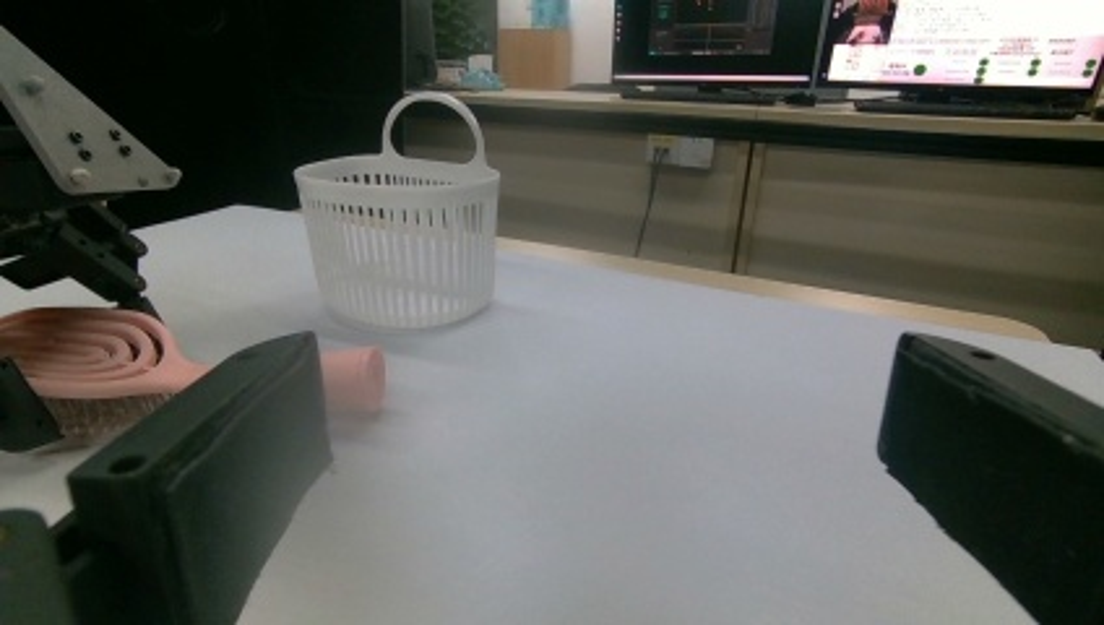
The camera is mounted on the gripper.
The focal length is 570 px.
Comparing how far the basket and the hairbrush are from the camera, the nearer is the hairbrush.
The width across the basket works out to 12.3 centimeters.
